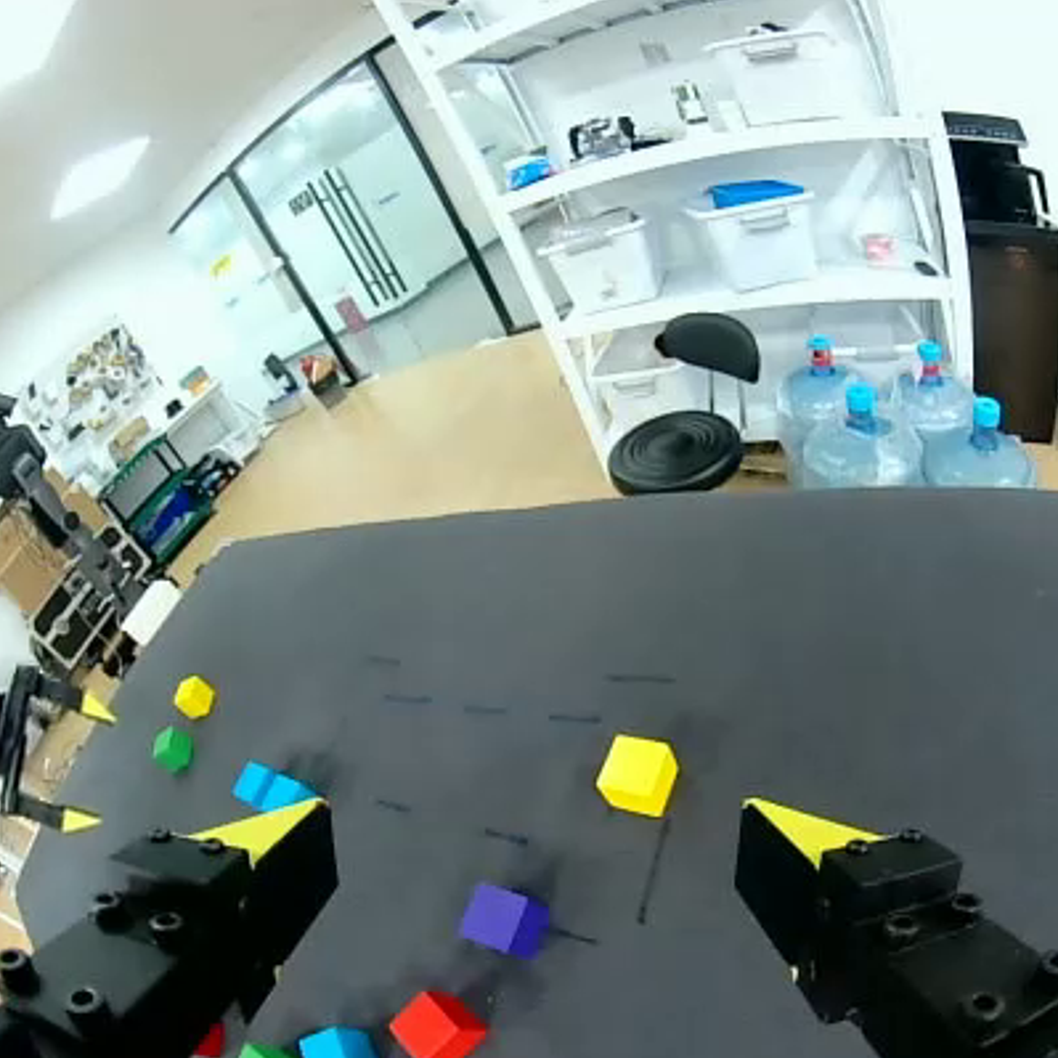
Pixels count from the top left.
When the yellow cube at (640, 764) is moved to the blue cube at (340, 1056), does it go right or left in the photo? Left.
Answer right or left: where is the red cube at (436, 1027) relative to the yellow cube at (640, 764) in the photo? Left.
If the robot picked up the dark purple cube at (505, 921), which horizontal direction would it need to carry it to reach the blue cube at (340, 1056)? Left.
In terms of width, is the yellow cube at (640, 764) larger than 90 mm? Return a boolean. False
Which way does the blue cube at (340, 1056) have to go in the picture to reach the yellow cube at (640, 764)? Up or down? Up.
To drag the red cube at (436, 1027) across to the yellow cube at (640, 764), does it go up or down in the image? Up.
